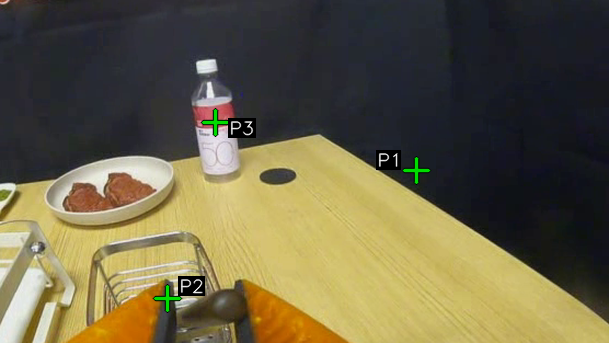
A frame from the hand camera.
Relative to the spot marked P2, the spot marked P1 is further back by 720 mm.
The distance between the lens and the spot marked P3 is 454 mm.
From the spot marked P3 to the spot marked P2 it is 362 mm.
